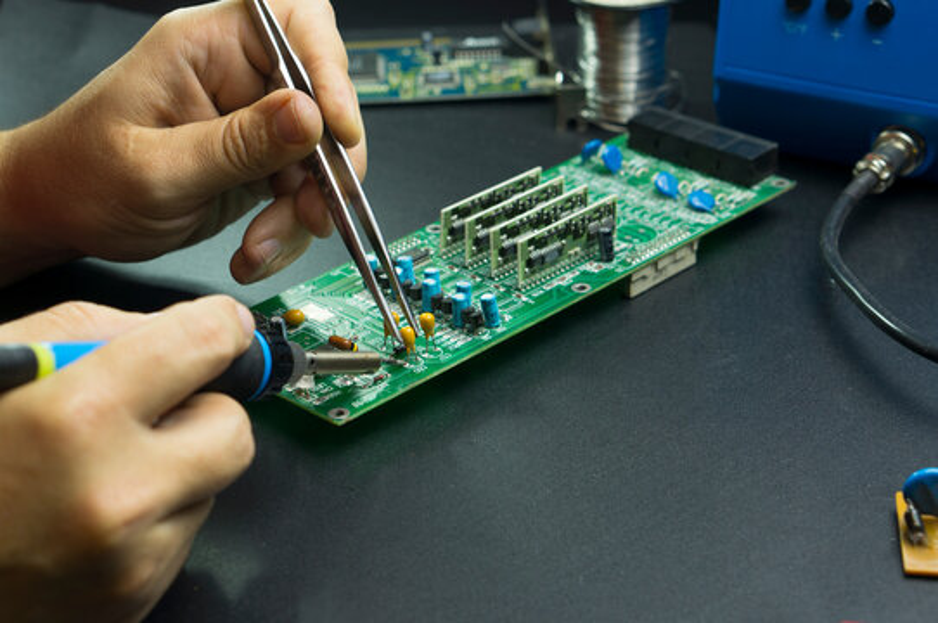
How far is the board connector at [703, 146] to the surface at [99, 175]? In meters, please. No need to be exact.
Around 0.22 metres.
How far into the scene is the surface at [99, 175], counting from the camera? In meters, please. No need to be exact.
Around 0.51 metres.
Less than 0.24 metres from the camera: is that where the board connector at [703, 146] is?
Nope.
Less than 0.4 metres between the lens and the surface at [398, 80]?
Nope.
